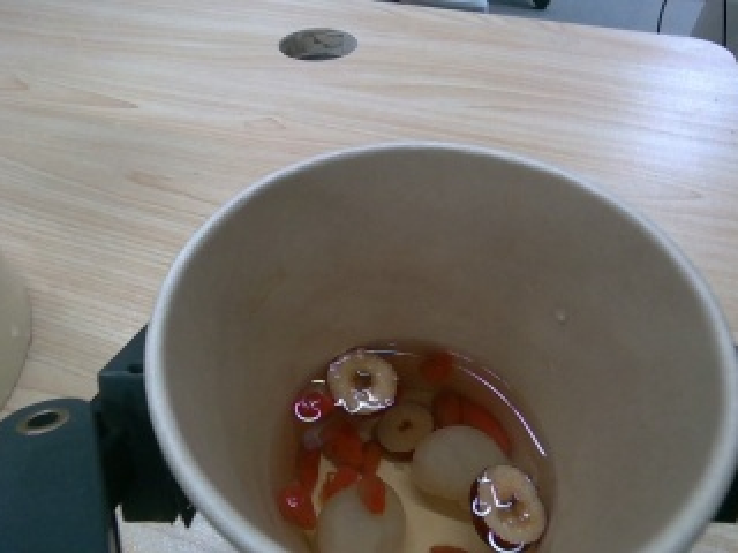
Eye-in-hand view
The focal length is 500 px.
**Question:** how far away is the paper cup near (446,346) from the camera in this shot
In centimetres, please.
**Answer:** 13.3 cm

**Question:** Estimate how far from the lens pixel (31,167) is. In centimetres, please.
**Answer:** 22.6 cm

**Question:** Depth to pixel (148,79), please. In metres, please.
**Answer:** 0.284 m

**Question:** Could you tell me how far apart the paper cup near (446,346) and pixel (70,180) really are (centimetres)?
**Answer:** 18.4 cm

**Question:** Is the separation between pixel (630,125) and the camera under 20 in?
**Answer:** Yes

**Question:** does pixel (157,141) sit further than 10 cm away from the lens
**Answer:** Yes

